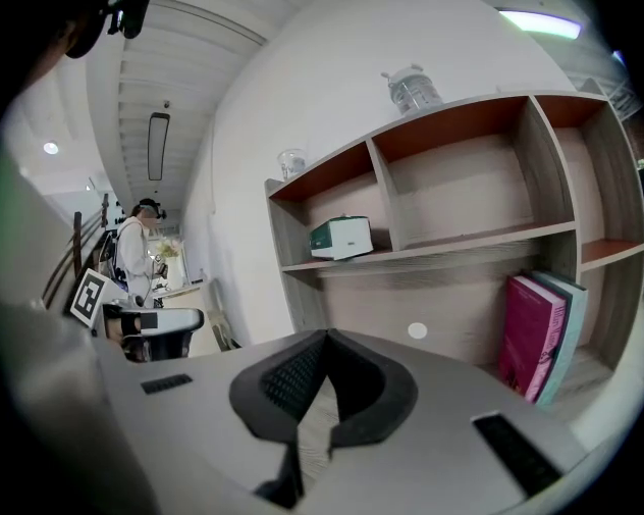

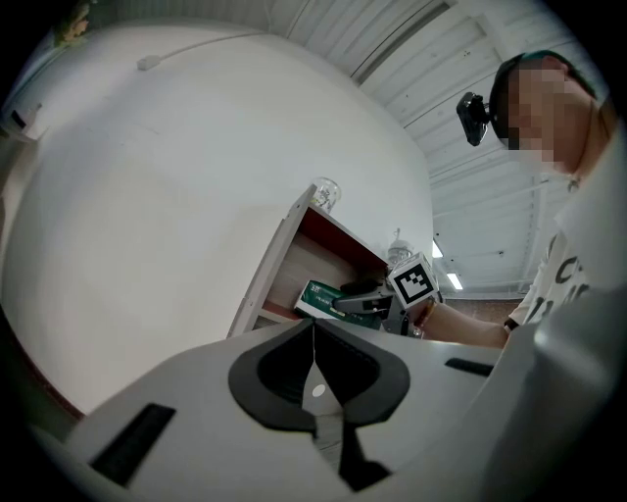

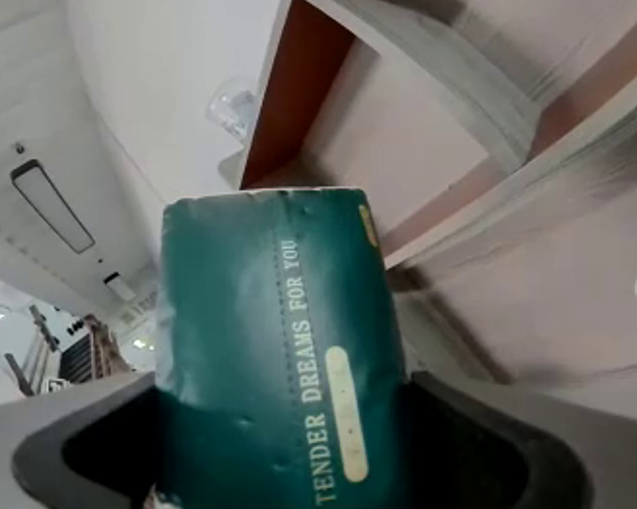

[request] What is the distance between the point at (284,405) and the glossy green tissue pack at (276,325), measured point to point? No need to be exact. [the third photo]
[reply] Somewhere around 2 cm.
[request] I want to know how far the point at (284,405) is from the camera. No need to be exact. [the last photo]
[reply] Around 8 cm.
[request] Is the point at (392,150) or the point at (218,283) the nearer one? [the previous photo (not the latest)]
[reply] The closer one is the point at (218,283).
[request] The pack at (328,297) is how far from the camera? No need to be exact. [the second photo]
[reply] About 29 cm from the camera.
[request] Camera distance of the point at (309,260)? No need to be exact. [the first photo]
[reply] Roughly 47 cm.
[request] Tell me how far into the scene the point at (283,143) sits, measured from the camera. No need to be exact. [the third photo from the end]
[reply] Approximately 52 cm.
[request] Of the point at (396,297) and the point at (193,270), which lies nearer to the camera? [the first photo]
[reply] The point at (396,297) sits closer.
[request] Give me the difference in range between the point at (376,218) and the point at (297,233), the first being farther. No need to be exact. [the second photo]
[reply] 18 cm, approximately.
